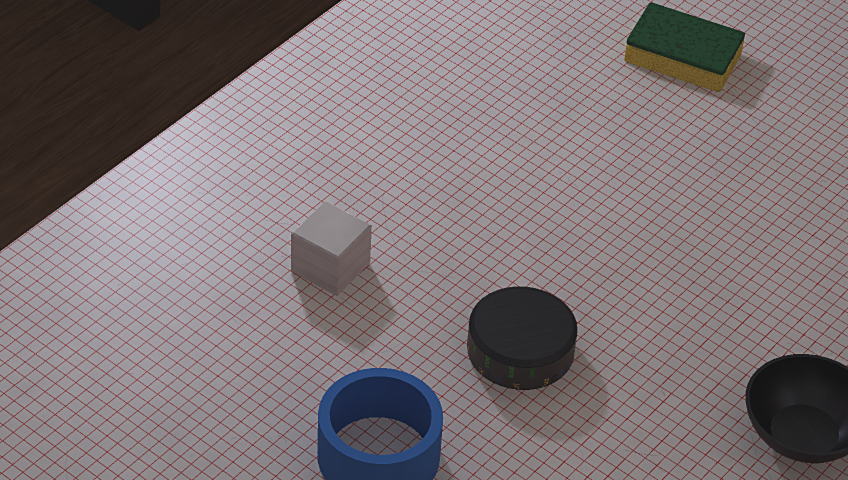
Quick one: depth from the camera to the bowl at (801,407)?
Estimated at 1.86 m.
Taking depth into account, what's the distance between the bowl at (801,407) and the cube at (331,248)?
approx 0.39 m
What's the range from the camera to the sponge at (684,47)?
The depth is 2.11 m.
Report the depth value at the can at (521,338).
Approximately 1.85 m.
